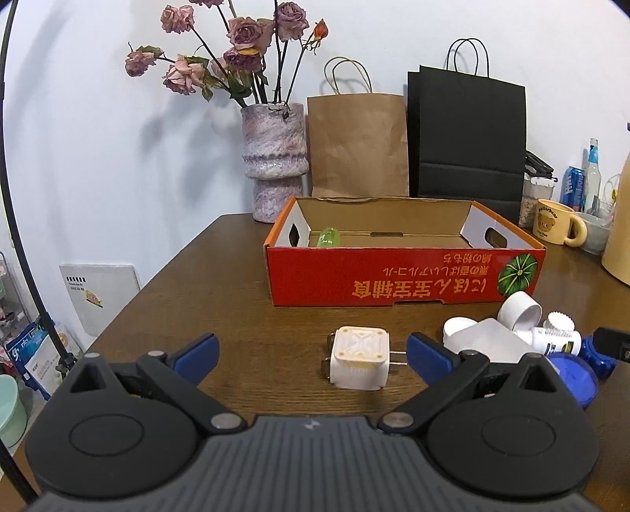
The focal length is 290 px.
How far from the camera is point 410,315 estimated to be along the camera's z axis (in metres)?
0.294

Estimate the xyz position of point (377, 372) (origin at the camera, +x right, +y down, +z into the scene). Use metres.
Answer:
(0.046, 0.079, 0.198)

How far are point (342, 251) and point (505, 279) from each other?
196 millimetres

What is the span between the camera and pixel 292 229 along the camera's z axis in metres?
0.400

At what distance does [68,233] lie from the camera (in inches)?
30.06

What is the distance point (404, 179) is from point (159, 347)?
527 millimetres

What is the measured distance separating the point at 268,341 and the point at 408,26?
27.27 inches

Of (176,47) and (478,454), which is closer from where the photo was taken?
(478,454)

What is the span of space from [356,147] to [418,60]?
271mm

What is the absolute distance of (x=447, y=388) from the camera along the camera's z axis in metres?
0.072

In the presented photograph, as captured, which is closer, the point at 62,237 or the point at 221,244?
the point at 221,244

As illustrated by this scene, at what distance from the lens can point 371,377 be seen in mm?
200

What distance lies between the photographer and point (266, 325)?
0.290 meters

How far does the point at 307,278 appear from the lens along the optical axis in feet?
0.979

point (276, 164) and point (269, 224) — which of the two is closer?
point (276, 164)

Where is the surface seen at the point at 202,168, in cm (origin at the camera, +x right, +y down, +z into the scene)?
(-27.5, -23.1, 66.3)

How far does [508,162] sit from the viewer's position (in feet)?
1.610

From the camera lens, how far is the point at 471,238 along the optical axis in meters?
0.457

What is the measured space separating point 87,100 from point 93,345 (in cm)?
78.1

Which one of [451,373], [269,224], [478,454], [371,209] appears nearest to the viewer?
[478,454]

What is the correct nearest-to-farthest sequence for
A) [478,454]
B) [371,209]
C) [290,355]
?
[478,454] < [290,355] < [371,209]

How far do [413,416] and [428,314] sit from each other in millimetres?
252

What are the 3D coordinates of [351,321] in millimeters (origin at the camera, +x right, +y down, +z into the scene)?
(37, 59, 290)
